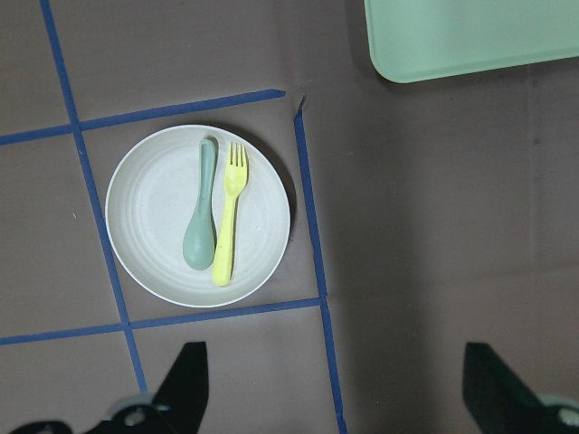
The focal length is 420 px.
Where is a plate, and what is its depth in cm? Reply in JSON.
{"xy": [151, 194], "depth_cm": 47.3}
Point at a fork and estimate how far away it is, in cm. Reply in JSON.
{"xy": [236, 166], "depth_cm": 44.9}
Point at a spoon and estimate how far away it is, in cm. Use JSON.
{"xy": [200, 235], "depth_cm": 47.0}
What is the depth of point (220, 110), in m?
0.453
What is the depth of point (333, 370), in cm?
51.0
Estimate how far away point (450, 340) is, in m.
0.496
